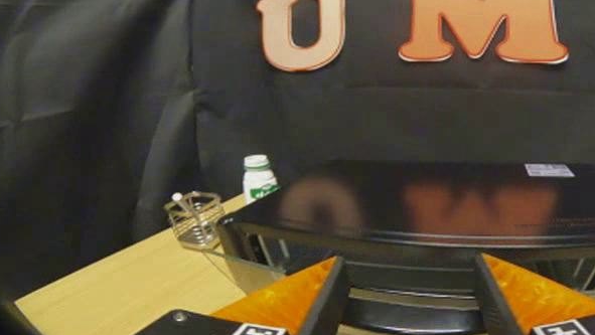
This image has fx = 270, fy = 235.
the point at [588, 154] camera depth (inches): 11.2
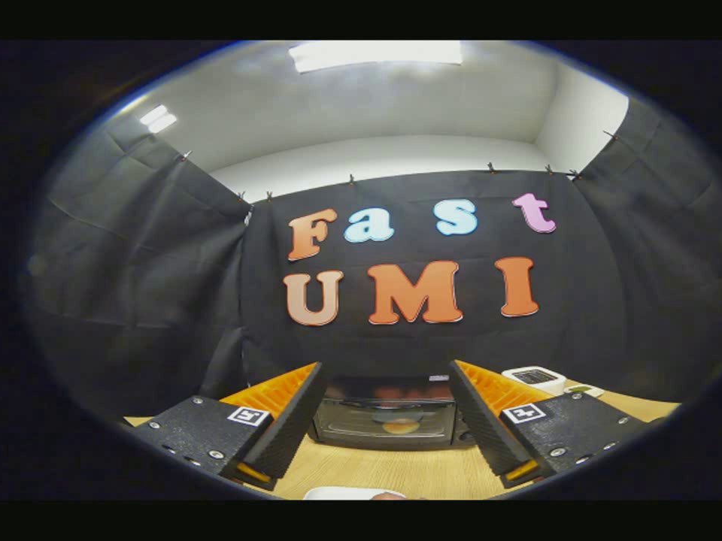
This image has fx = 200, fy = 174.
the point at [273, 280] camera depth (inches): 36.4
